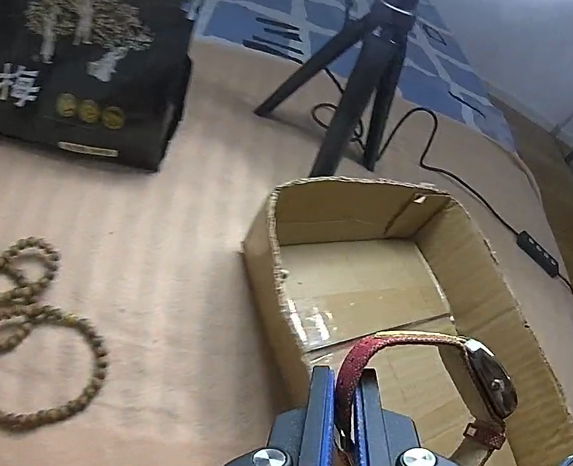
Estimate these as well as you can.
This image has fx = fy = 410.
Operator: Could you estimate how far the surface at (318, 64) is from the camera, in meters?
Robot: Estimated at 0.315 meters.
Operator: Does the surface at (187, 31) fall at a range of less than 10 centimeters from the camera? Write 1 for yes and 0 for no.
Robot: 0
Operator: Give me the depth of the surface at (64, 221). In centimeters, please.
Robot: Roughly 24.6 centimeters from the viewpoint.
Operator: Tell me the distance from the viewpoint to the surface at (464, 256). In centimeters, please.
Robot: It's 29.9 centimeters away.
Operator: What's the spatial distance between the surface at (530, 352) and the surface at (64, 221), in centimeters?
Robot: It comes to 34.0 centimeters.
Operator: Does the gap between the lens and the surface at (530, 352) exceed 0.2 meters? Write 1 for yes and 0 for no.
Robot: 1
